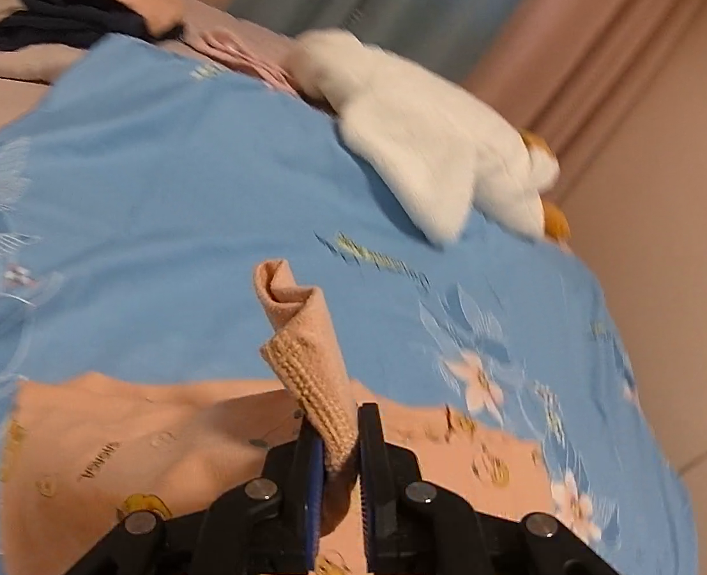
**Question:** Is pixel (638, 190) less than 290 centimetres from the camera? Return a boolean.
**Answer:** true

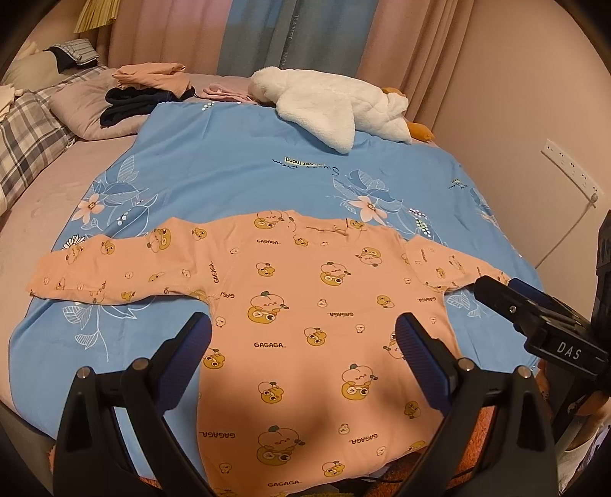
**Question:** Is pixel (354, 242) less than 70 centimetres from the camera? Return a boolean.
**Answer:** true

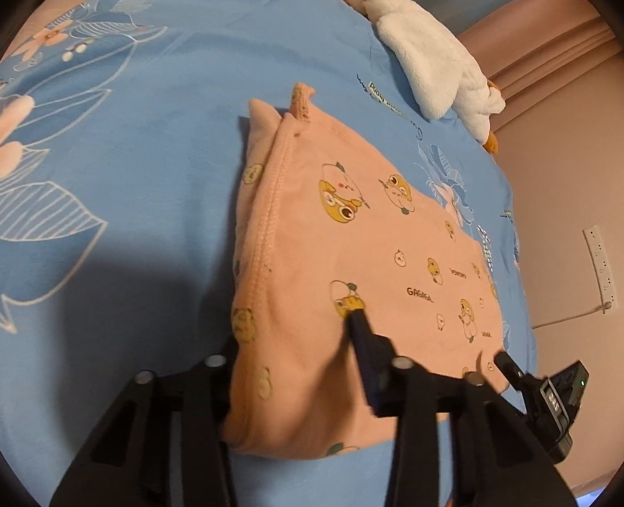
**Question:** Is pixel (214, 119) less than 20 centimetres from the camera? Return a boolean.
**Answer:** true

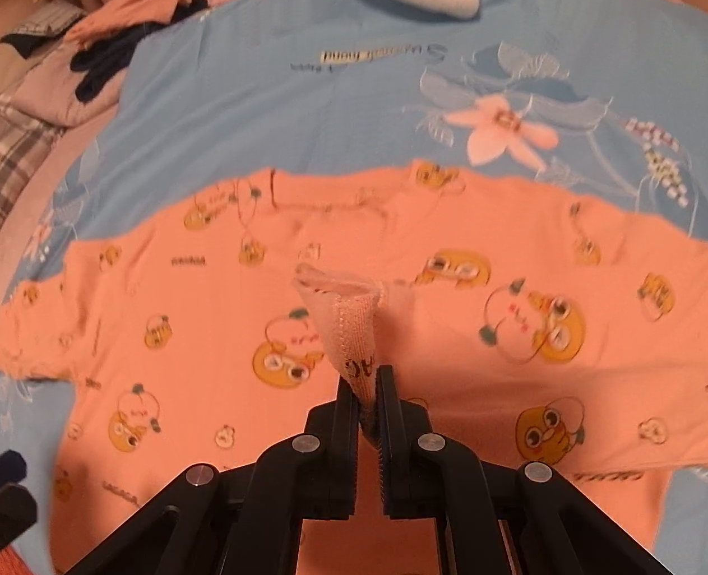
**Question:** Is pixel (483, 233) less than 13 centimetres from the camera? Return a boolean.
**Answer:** false

